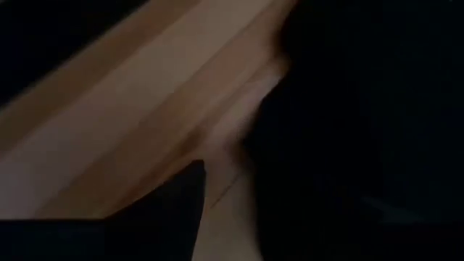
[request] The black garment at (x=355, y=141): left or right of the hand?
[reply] right
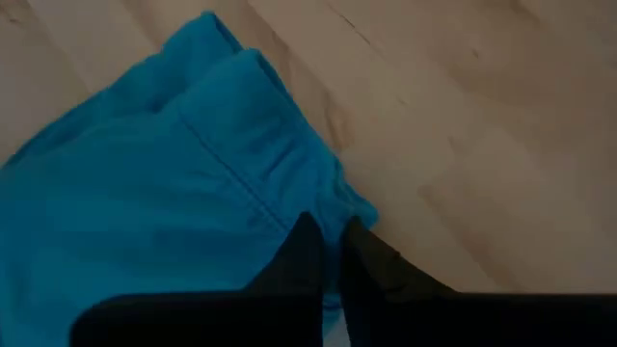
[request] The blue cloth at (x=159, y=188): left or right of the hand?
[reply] left
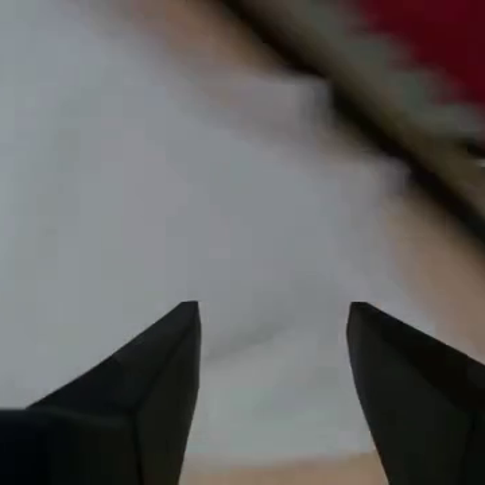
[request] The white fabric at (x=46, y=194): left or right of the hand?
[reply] left
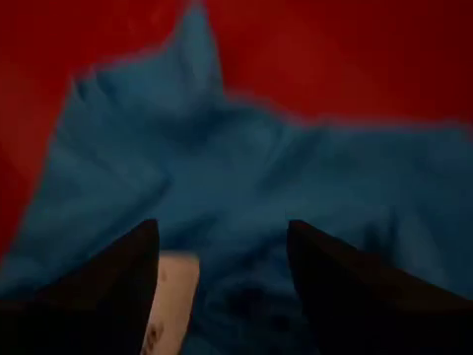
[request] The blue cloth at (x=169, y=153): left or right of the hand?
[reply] left
